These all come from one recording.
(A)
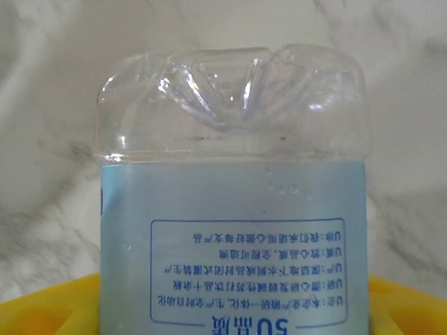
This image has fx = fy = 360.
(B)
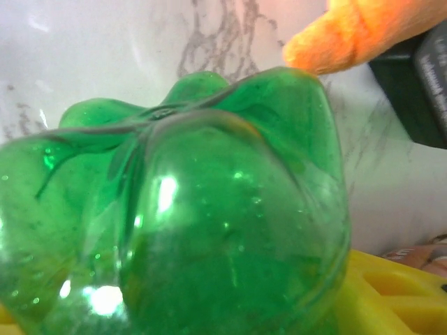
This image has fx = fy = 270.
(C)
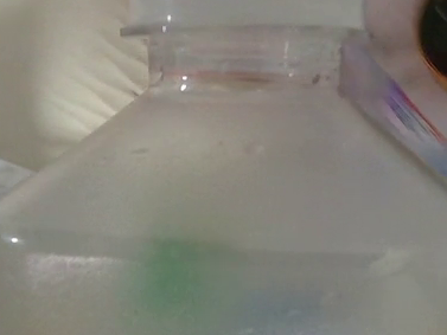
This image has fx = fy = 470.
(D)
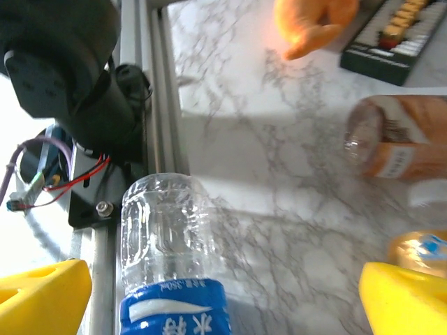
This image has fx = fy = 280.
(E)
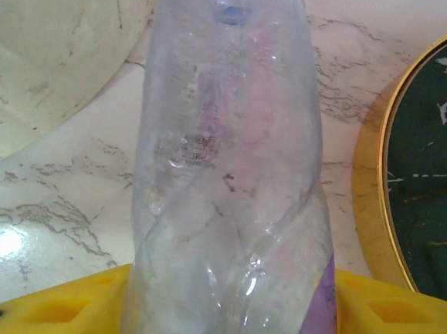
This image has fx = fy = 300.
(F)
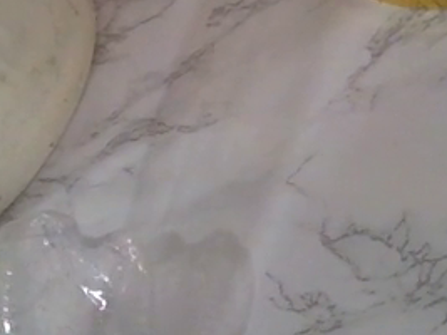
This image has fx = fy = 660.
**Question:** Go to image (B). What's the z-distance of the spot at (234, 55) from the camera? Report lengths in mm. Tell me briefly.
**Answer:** Depth: 84 millimeters.

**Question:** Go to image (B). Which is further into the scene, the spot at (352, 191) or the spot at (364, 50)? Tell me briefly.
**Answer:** The spot at (352, 191), by depth.

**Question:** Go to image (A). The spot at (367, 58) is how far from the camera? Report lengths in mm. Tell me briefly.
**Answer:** Depth: 192 millimeters.

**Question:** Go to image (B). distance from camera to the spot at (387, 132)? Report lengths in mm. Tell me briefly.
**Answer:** Its depth is about 135 millimeters.

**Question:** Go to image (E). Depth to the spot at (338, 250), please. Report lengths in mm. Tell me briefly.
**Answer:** 115 millimeters, roughly.

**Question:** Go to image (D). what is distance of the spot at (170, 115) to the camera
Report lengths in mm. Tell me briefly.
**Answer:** It's roughly 294 millimeters from the lens.

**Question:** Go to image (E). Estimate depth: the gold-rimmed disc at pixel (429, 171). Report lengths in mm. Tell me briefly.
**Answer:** It's 103 millimeters away.

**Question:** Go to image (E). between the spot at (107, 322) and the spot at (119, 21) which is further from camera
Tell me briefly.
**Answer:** That's the spot at (119, 21).

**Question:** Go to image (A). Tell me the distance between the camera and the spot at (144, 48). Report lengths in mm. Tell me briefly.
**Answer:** It's about 266 millimeters away.

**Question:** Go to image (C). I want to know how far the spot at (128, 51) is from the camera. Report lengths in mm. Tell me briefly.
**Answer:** Looks like 273 millimeters.

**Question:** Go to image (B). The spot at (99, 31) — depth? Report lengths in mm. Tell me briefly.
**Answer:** Roughly 66 millimeters.

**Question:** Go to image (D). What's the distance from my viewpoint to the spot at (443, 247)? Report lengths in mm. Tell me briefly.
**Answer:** Approximately 138 millimeters.

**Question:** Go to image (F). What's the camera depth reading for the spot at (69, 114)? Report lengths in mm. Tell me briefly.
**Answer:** Depth: 331 millimeters.

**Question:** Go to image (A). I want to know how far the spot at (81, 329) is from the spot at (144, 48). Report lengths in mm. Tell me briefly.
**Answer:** It's about 236 millimeters.

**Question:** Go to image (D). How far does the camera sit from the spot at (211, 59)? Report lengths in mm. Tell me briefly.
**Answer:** Around 329 millimeters.

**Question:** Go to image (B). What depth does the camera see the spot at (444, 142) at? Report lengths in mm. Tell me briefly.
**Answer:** That's 128 millimeters.

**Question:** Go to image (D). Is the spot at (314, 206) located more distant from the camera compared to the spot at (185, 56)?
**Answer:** no

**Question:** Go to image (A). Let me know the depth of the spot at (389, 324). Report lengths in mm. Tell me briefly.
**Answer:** 65 millimeters from the camera.

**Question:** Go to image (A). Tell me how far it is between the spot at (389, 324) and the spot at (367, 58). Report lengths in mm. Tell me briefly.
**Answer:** Just about 162 millimeters.

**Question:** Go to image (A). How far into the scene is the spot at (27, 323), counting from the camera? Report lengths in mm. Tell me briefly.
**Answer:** Roughly 72 millimeters from the viewpoint.

